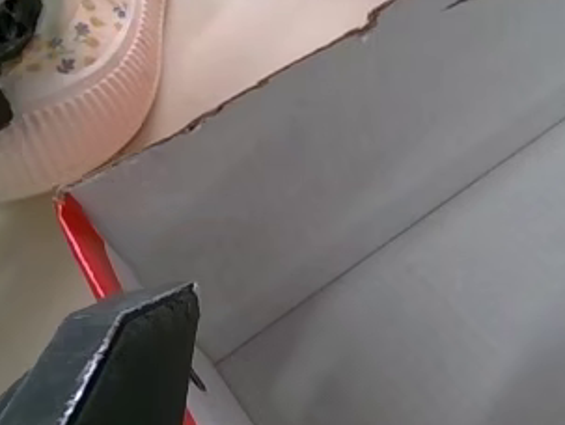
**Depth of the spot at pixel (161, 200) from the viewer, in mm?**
approximately 174 millimetres

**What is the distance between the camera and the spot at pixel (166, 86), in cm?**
approximately 30.1 centimetres

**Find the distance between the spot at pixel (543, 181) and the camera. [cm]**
approximately 22.2 centimetres

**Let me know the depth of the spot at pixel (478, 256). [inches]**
approximately 8.4 inches

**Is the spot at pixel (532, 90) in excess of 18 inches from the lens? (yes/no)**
no

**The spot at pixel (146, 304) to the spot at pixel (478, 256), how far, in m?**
approximately 0.146 metres

